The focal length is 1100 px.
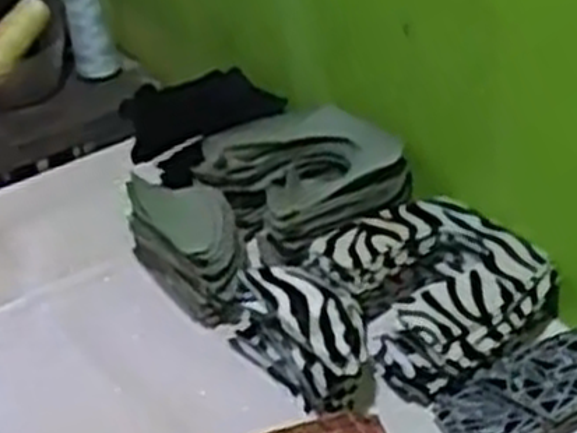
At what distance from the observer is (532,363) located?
725 millimetres

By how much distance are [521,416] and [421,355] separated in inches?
3.11

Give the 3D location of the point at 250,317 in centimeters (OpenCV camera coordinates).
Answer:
(-2.7, 7.3, 79.3)

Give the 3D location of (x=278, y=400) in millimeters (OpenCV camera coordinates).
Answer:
(-7, 128, 768)

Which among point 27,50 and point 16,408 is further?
point 27,50

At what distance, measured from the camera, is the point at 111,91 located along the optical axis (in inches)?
47.49

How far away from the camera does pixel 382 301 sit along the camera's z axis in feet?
2.689

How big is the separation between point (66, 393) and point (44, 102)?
19.15 inches

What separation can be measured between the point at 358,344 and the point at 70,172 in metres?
0.439

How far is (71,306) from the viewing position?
882 mm

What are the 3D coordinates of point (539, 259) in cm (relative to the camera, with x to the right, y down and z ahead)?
(17.9, 3.0, 77.5)

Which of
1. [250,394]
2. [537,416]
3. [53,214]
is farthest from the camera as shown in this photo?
[53,214]

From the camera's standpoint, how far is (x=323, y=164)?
943 mm

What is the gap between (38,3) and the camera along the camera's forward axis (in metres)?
1.198

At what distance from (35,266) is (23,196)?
0.114 meters

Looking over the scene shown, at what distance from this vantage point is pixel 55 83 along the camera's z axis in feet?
3.924

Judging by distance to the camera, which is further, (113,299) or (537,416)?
(113,299)

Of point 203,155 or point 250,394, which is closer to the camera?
point 250,394

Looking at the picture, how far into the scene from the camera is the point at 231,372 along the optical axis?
0.795 m

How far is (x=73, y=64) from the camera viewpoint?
1.234 m

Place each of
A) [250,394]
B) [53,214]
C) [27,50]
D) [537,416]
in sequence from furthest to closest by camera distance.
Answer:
[27,50] > [53,214] > [250,394] > [537,416]

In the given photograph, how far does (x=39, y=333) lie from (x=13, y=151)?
346 mm

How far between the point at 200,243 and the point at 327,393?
167mm
